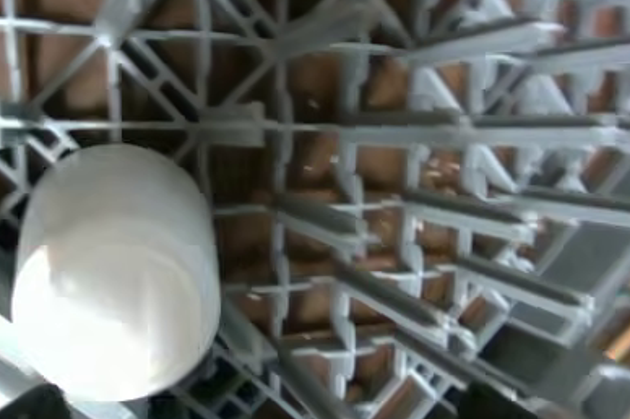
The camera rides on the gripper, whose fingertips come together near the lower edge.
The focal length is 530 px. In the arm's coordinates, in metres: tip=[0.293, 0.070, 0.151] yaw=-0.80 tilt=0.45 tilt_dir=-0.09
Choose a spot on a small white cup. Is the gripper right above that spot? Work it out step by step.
Small white cup: at (117, 270)
Going straight down, the gripper lands at: (178, 309)
Error right in the picture ≈ -0.017 m
Error up in the picture ≈ 0.012 m
Picture right, in the arm's axes = (cos(yaw), sin(yaw)) = (cos(-0.80), sin(-0.80)) = (0.697, -0.717)
Picture up, in the arm's axes = (-sin(yaw), cos(yaw)) = (0.717, 0.697)
Move = error right · picture right + error up · picture up = -0.017 · (0.697, -0.717) + 0.012 · (0.717, 0.697) = (-0.003, 0.021) m
Target = tip + move = (0.293, 0.070) + (-0.003, 0.021) = (0.290, 0.091) m
Length of the move = √((-0.003)² + 0.021²) = 0.021 m
Lined up (within 0.02 m)? 0.021 ≥ 0.02, so no
